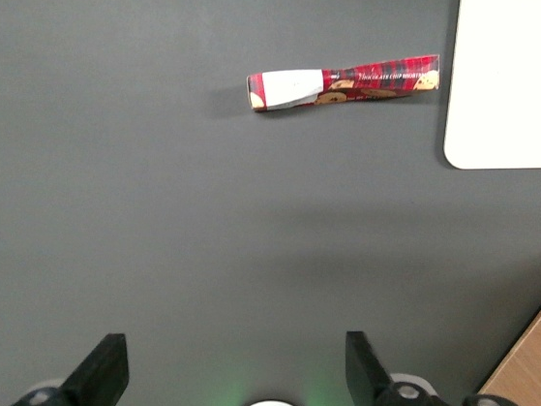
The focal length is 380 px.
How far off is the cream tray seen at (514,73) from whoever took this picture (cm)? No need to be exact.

I'd say 54cm.

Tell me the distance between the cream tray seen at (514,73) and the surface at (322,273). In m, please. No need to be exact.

Just about 0.40m.

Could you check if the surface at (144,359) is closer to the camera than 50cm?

no

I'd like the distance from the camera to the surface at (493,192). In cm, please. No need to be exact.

Estimated at 58cm.

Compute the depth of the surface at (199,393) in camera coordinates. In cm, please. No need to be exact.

The surface at (199,393) sits about 68cm away.

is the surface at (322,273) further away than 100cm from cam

no

